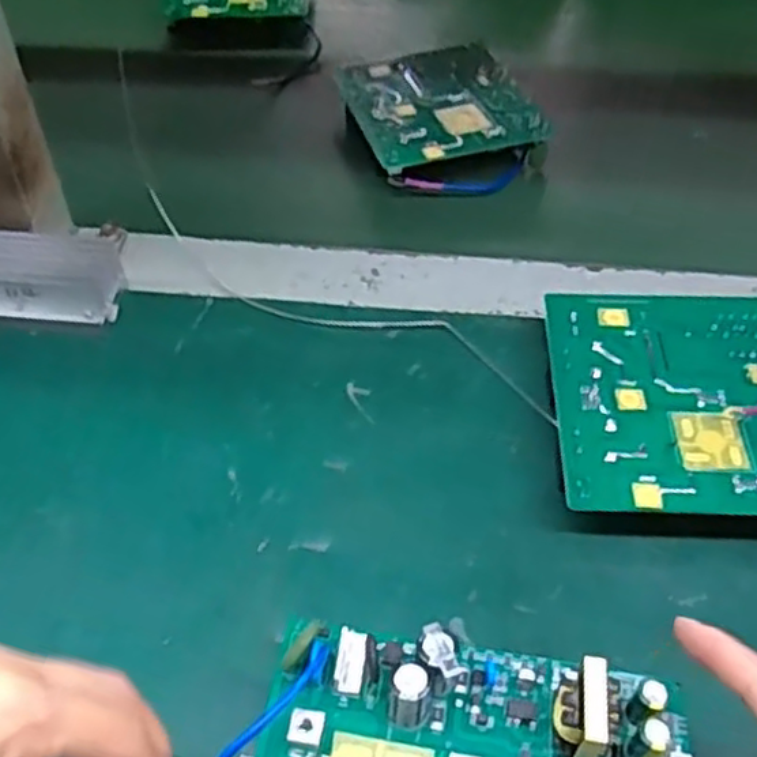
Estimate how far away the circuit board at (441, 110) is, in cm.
58.2
